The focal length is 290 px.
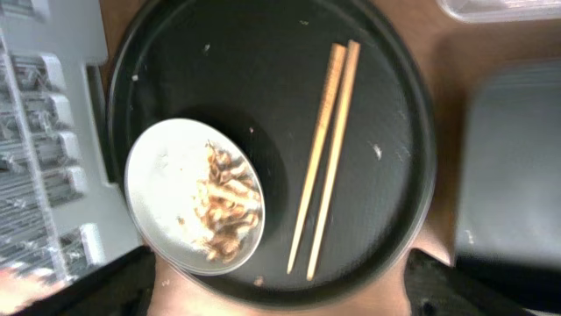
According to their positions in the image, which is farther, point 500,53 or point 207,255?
point 207,255

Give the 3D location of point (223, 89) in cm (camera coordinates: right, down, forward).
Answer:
(-5.8, -7.2, 30.5)

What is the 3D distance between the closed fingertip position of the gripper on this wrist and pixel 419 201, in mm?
197

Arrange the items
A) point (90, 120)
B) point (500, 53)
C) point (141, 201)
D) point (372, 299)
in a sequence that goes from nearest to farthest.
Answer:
1. point (500, 53)
2. point (372, 299)
3. point (90, 120)
4. point (141, 201)

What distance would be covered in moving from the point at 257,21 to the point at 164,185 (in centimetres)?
22.0

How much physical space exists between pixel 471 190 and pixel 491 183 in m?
0.02

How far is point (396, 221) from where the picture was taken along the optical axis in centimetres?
26.7

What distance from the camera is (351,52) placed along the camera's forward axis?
251 millimetres

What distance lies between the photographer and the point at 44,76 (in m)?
0.29

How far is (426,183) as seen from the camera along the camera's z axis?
0.794ft

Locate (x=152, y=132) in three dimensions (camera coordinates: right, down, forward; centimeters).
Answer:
(-14.3, -2.8, 32.3)

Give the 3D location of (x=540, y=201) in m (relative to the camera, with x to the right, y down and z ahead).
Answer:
(0.214, 0.036, 0.229)

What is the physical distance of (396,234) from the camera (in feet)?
0.87

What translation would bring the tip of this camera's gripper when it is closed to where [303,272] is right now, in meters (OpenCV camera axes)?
(0.029, 0.094, 0.223)

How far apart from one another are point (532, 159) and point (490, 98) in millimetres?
59

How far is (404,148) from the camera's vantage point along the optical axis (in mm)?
254

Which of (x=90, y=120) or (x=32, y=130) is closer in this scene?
(x=32, y=130)

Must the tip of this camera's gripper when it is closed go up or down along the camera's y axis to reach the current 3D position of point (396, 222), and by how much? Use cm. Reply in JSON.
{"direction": "down", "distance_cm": 2.7}

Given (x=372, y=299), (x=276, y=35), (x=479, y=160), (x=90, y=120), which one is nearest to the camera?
(x=479, y=160)

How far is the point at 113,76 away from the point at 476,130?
14.80 inches

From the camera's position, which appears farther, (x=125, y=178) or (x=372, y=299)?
(x=125, y=178)

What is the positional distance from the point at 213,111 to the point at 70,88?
16.1 centimetres

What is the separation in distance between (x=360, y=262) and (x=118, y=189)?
0.31 m

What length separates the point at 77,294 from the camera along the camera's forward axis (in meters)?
0.06

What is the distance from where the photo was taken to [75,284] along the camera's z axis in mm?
66

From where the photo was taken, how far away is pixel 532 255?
0.24 meters

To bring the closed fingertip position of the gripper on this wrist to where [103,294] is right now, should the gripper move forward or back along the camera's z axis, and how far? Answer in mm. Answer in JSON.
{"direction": "back", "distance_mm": 27}
